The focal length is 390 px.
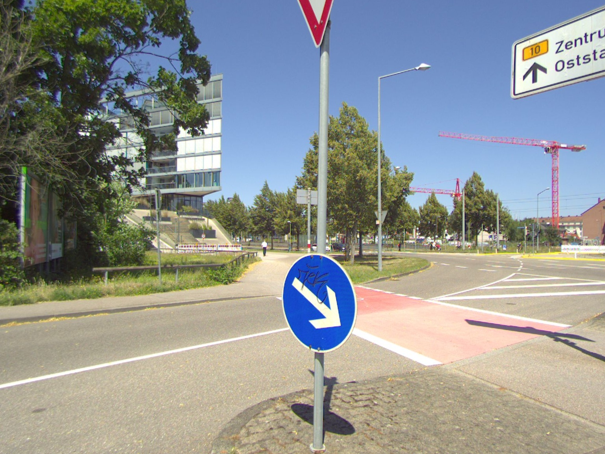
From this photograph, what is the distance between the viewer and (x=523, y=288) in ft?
39.9

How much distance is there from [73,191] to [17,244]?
344 cm

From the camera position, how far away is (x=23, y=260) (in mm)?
10745

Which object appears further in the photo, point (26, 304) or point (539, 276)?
point (539, 276)

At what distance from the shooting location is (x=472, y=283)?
13.8 m

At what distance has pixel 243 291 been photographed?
11.2 m

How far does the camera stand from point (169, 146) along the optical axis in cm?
1604

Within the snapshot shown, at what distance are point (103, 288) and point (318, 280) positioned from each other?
25.2 feet

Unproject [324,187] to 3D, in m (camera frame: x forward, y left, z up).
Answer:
(26.67, -1.49, 2.60)

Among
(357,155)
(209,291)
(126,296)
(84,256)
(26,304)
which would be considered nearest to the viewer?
(26,304)

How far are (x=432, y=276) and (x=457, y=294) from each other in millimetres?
5764

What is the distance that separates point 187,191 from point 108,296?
6533 centimetres

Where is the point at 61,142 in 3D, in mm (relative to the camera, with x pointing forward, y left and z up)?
(12440, 7938, 2664)

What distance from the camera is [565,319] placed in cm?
733

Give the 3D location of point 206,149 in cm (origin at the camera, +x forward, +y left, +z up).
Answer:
(6636, 1666, 1280)

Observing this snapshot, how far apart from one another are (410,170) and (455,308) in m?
25.7

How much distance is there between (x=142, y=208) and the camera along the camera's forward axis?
6101 centimetres

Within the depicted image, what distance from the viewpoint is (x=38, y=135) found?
12334 millimetres

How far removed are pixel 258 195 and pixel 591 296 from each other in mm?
66805

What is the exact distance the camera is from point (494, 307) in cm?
868

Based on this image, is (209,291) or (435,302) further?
(209,291)

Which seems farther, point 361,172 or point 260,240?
point 260,240

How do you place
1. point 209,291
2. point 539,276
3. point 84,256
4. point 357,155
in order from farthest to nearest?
point 357,155
point 84,256
point 539,276
point 209,291
